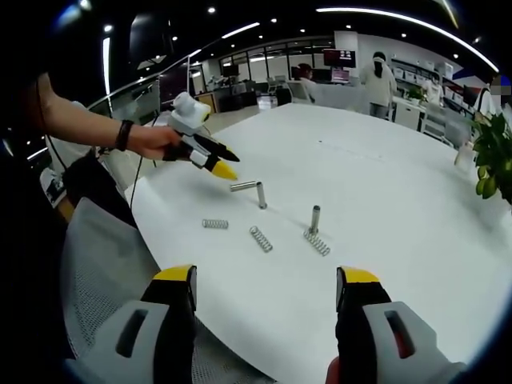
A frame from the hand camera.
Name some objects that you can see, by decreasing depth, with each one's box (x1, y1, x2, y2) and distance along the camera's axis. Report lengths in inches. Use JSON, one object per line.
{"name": "white office chair", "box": [266, 77, 278, 95], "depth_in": 187.8}
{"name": "computer monitor", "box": [222, 65, 239, 77], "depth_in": 154.3}
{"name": "computer monitor", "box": [331, 67, 350, 83], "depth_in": 98.8}
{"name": "white office chair", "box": [287, 81, 312, 104], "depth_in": 82.5}
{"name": "metal cylinder", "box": [230, 181, 258, 192], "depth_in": 15.7}
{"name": "metal cylinder", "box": [256, 182, 267, 210], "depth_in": 13.0}
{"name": "metal spring", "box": [202, 219, 229, 230], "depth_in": 12.6}
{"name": "metal spring", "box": [250, 226, 273, 253], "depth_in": 11.1}
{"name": "metal cylinder", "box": [309, 206, 321, 234], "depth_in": 10.5}
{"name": "metal spring", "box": [303, 230, 330, 256], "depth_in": 9.6}
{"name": "black wristband", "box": [115, 120, 134, 151], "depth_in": 9.6}

